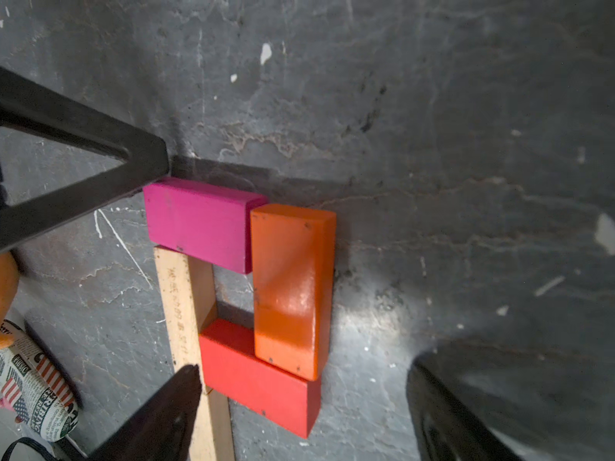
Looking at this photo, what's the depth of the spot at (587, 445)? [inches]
approx. 3.0 in
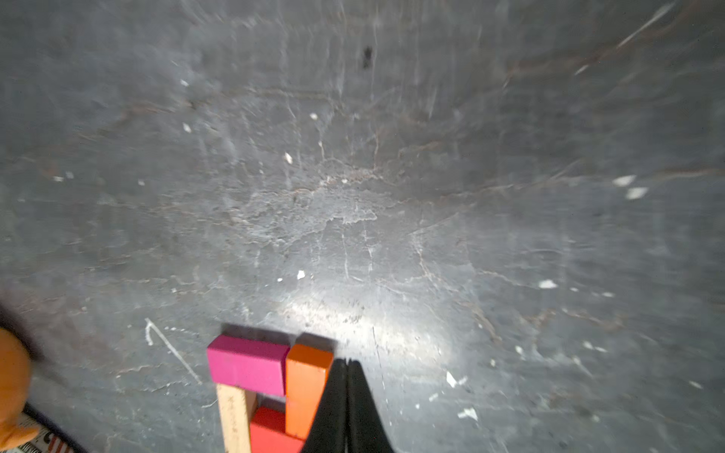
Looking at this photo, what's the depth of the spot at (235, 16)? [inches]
approx. 5.4 in
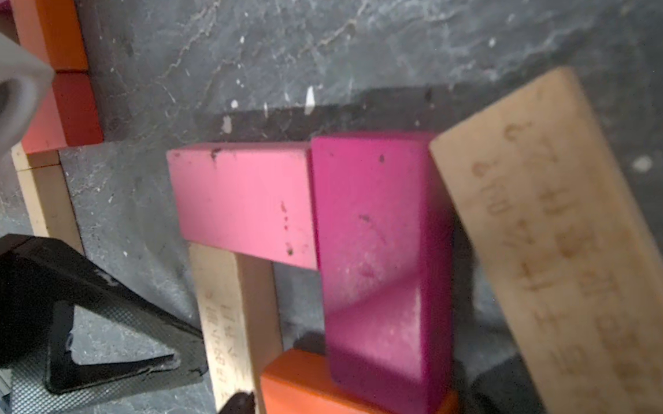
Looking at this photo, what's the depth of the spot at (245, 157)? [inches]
approx. 4.1 in
